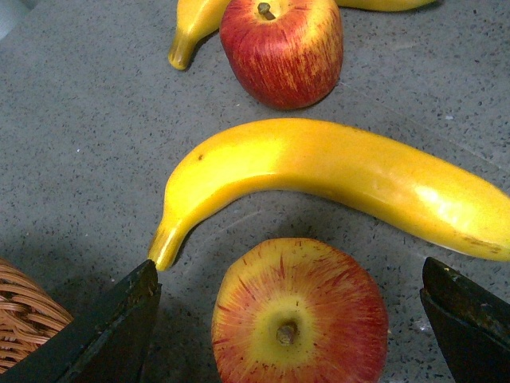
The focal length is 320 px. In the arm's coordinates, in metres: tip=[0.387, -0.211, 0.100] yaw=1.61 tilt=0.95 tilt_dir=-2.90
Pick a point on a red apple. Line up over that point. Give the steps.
Red apple: pixel (298, 319)
Spot straight below the gripper: (287, 268)
Gap right in the picture ≈ 0.003 m
Gap up in the picture ≈ -0.016 m
Picture right, in the arm's axes = (cos(yaw), sin(yaw)) = (cos(1.61), sin(1.61)) = (-0.039, 0.999)
Picture up, in the arm's axes = (-sin(yaw), cos(yaw)) = (-0.999, -0.039)
Move = gap right * picture right + gap up * picture up = 0.003 * (-0.039, 0.999) + (-0.016) * (-0.999, -0.039) = (0.016, 0.004) m
Target = tip + move = (0.387, -0.211) + (0.016, 0.004) = (0.403, -0.207) m
Length of the move = sqrt(0.016^2 + 0.004^2) = 0.016 m
Already lined up (within 0.02 m)? 0.016 < 0.02, so yes
